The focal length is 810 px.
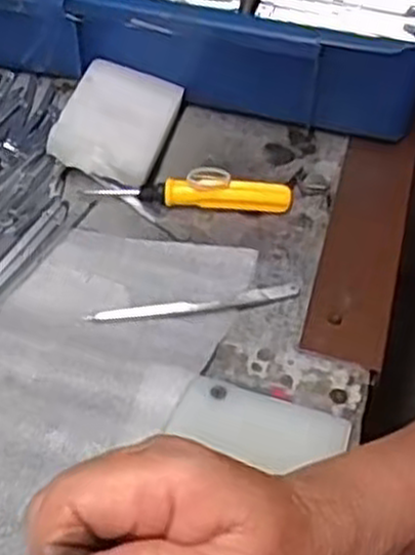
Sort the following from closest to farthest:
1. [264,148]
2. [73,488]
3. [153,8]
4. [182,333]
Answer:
[73,488], [182,333], [153,8], [264,148]

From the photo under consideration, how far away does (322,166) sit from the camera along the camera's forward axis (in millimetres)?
474

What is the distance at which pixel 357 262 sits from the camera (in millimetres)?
432

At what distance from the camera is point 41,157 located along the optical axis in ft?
1.50

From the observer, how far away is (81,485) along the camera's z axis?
0.25 m

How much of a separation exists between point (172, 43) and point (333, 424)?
22.5cm

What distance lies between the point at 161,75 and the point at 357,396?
8.76 inches

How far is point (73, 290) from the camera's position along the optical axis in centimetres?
41.3

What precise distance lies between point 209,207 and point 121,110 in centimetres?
8.1

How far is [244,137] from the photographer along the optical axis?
489 millimetres

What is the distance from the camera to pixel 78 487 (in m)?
0.25

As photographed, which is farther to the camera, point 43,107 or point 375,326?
point 43,107

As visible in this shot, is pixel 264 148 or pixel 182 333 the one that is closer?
pixel 182 333

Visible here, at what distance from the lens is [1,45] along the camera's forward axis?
0.50 meters

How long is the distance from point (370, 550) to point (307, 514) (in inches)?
1.19

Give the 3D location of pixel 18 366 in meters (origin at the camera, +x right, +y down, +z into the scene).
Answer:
(-0.089, 0.042, 0.380)

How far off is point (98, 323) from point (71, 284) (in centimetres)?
3.1

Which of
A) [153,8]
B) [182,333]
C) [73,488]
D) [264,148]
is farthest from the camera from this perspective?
[264,148]

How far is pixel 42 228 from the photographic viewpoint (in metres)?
0.44

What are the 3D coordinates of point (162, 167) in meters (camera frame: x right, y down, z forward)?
(-0.027, -0.066, 0.483)

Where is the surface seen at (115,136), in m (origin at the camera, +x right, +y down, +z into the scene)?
(-0.052, -0.080, 0.455)

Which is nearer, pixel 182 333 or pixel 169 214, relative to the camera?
pixel 182 333

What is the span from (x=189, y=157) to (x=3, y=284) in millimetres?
138
